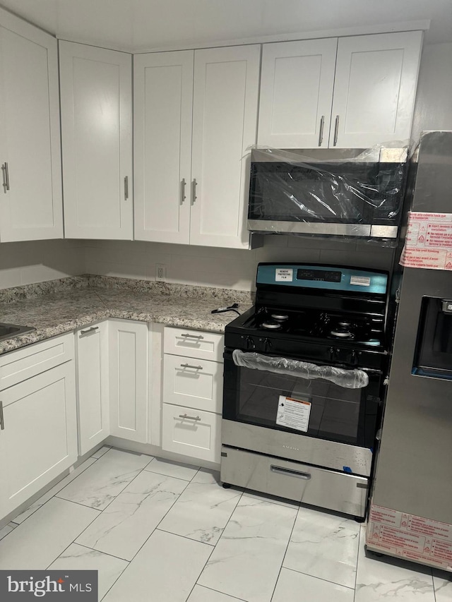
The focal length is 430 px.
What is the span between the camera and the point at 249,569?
5.73 ft

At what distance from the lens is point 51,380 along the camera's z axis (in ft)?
6.59

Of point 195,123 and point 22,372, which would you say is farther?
point 195,123

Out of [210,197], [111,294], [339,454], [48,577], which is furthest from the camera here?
[111,294]

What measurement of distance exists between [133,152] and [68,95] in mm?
435

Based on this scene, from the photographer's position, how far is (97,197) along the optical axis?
246 centimetres

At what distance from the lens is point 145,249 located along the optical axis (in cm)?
285

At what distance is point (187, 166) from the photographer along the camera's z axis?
2.34 meters

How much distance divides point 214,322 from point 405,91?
4.56 feet

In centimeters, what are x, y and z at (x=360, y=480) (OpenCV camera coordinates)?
(62, 83, 197)

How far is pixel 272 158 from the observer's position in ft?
6.89

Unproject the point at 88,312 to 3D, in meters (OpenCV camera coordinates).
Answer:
(-0.72, 0.06, 2.24)

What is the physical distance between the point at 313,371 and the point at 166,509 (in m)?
0.99

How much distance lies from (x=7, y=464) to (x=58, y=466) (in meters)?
0.35

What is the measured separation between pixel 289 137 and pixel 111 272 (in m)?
1.54

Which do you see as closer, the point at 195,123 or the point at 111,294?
the point at 195,123

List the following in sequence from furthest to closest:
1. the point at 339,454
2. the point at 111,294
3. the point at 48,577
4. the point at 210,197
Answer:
1. the point at 111,294
2. the point at 210,197
3. the point at 339,454
4. the point at 48,577

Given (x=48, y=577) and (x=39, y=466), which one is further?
(x=39, y=466)

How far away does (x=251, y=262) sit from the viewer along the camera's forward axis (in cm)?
260

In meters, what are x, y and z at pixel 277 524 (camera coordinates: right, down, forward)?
(0.24, 1.06, 2.01)

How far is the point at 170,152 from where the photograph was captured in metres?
2.36

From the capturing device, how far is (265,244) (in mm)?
2543

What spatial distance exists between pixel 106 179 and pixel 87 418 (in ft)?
4.43
